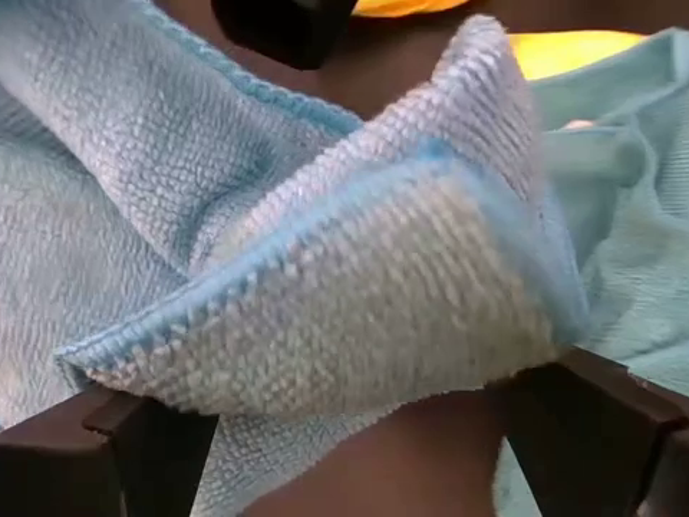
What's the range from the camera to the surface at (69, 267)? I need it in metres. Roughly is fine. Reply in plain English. From the viewpoint of this photo, the surface at (69, 267) is 0.11 metres away.
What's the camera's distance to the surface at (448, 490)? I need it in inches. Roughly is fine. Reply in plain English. The surface at (448, 490) is at a depth of 10 inches.
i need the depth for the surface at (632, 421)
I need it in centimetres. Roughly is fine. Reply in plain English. From the viewpoint of this photo, the surface at (632, 421) is 6 centimetres away.
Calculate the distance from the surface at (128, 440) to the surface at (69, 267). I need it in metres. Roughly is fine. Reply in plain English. The real-world distance between the surface at (128, 440) and the surface at (69, 267) is approximately 0.07 metres.
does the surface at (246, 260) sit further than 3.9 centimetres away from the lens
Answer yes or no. Yes
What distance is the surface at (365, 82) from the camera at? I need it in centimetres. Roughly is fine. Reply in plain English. The distance from the camera to the surface at (365, 82) is 36 centimetres.
